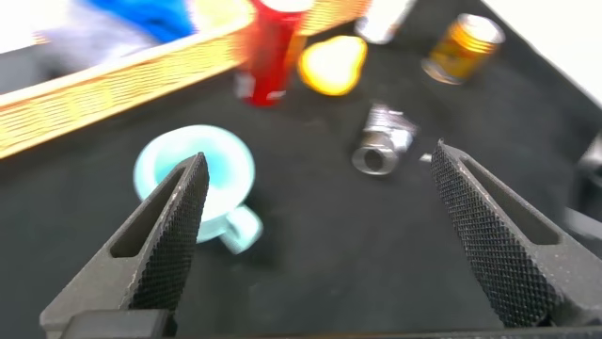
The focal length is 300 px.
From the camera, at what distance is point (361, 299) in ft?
1.030

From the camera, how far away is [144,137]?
0.329 m

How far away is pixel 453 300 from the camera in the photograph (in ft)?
1.127

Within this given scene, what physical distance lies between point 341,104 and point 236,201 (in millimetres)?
261

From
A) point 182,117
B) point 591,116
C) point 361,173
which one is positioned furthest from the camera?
point 591,116

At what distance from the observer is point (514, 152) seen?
0.492 m

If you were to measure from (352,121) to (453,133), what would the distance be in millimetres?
175

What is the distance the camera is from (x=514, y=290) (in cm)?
7.8

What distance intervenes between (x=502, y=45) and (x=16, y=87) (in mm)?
799

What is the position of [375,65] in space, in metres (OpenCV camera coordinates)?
(0.132, -0.168, 0.496)

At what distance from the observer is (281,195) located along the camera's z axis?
343mm

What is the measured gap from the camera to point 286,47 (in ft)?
1.029

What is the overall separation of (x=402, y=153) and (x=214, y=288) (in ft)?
0.970

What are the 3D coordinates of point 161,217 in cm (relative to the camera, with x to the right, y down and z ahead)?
(-3.9, 1.4, 8.8)

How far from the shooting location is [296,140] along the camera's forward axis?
1.260ft

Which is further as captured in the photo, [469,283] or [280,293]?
[469,283]

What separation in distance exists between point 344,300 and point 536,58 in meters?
0.686

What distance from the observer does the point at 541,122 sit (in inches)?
21.55

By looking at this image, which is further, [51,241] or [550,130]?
[550,130]

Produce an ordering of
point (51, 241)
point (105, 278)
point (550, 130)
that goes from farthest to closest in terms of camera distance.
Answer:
point (550, 130) → point (51, 241) → point (105, 278)

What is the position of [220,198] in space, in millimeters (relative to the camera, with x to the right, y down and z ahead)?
(-56, 22, 228)

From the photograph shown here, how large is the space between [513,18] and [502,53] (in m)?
0.145

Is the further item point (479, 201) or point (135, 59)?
point (135, 59)
